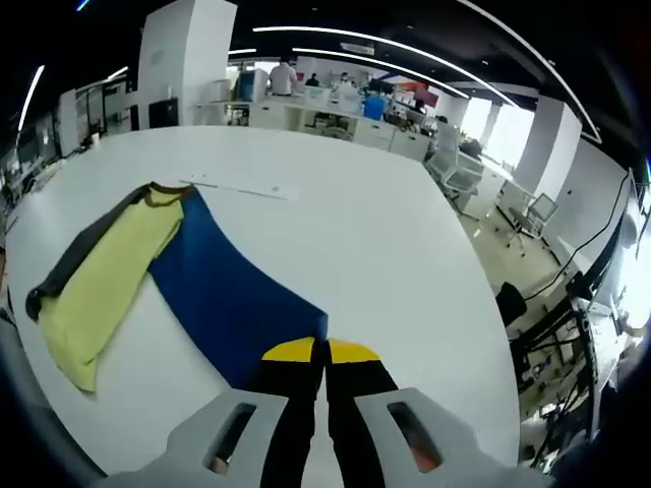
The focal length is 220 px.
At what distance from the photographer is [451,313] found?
27.2cm

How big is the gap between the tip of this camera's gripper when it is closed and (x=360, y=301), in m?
0.15

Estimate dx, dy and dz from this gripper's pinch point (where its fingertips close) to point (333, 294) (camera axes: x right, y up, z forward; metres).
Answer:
(0.004, -0.009, 0.148)

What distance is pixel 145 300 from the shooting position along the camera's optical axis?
20.9 cm

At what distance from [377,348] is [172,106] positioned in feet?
9.92

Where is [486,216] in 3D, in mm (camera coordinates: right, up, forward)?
(2521, 445, 2562)

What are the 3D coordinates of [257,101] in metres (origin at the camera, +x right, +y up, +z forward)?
(-0.686, 1.555, 1.877)

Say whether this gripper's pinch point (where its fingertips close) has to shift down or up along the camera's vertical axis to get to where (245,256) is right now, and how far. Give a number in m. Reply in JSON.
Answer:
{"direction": "up", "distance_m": 0.039}

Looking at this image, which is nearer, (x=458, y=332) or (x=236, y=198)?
(x=458, y=332)

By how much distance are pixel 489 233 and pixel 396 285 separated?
2.81m

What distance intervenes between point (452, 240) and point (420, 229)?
8.4cm

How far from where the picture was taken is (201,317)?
208mm

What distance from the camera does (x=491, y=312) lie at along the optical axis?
277 mm

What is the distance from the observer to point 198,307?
217 millimetres

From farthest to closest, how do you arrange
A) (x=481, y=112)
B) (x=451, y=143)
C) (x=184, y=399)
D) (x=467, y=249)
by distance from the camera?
(x=481, y=112), (x=451, y=143), (x=467, y=249), (x=184, y=399)

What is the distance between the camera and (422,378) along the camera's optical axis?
0.639 ft

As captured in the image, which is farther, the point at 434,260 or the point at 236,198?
the point at 236,198

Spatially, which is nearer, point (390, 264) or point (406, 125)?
point (390, 264)

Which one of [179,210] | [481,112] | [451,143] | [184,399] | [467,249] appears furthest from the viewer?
[481,112]

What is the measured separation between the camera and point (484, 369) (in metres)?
0.20

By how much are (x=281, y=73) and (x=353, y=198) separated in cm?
412.4

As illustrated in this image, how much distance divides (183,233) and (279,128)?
7.134ft

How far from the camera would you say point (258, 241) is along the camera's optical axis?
330mm

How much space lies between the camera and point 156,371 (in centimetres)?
15.0

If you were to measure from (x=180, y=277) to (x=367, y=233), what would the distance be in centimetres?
31.6

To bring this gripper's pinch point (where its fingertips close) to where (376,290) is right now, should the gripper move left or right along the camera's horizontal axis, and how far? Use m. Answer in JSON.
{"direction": "right", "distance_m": 0.066}

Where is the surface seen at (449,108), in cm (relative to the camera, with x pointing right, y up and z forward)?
(455.3, 489.2, 553.3)
